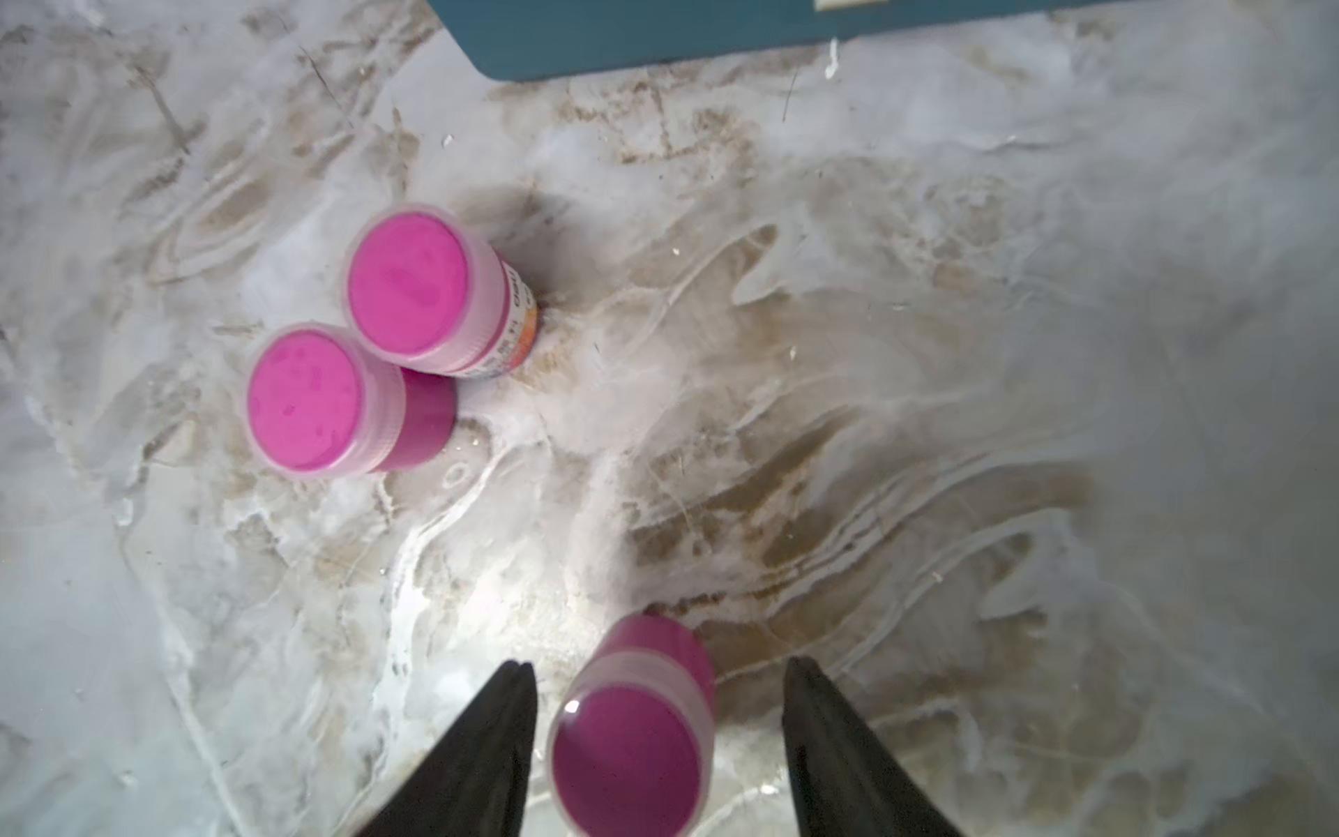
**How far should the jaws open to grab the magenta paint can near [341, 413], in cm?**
3.0

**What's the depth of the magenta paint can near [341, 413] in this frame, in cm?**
10.3

